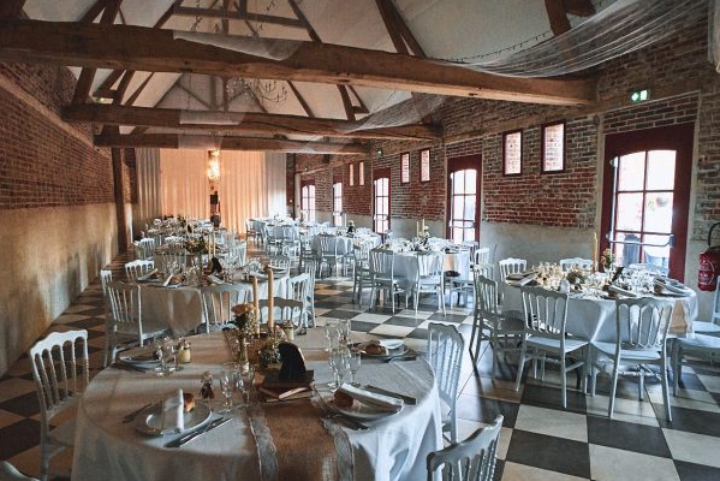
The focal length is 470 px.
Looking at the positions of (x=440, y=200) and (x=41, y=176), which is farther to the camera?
(x=440, y=200)

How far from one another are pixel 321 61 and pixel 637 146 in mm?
3720

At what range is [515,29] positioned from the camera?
250 inches

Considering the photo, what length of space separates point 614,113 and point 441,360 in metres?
4.73

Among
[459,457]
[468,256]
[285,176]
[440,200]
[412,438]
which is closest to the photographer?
[459,457]

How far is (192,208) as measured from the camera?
54.1ft

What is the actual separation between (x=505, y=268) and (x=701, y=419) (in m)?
2.24

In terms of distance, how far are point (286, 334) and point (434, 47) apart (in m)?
6.80

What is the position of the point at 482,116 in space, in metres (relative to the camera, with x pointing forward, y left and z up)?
(8.16, -2.06, 2.12)

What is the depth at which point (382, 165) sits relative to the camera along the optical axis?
39.1 ft

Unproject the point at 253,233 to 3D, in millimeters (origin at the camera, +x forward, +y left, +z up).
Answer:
(15335, 3587, 210)

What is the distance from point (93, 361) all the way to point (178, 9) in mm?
6645

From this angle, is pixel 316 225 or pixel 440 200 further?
pixel 316 225

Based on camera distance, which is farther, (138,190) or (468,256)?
(138,190)

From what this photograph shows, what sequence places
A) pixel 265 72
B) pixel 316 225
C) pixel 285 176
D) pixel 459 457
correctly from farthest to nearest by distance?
1. pixel 285 176
2. pixel 316 225
3. pixel 265 72
4. pixel 459 457

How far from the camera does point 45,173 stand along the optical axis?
5794mm

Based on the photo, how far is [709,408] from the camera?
3.60 m

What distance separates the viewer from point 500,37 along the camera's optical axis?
665 cm

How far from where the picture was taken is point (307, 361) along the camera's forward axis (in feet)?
7.38

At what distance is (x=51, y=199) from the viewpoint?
5937 mm

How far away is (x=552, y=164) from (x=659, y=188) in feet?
5.56

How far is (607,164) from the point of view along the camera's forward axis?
5.99 meters

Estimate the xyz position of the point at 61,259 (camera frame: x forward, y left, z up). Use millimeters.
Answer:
(6151, 4066, -256)
